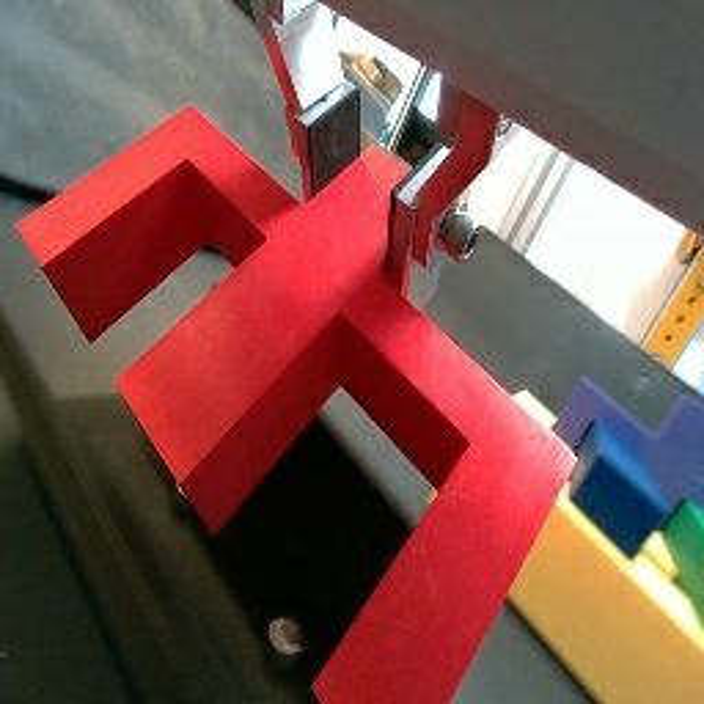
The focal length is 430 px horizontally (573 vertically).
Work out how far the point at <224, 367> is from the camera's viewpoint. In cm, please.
~11.1 cm
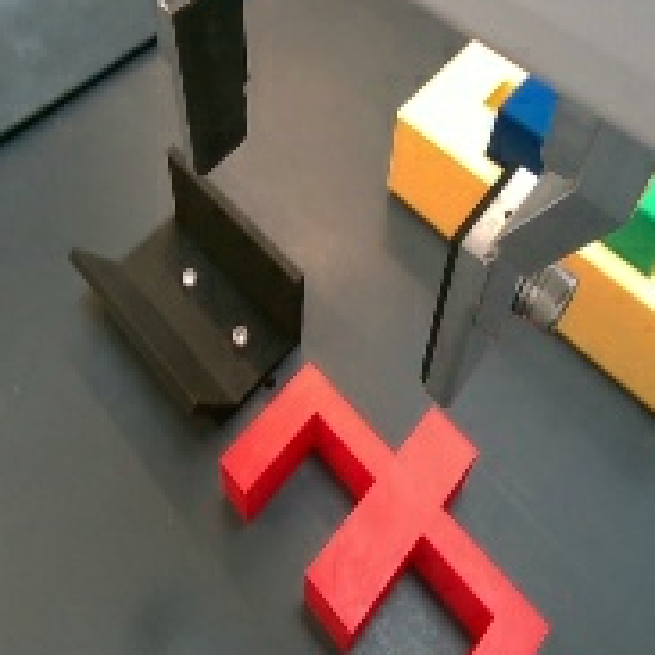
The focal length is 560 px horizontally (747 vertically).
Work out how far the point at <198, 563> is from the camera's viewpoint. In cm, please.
~28.9 cm
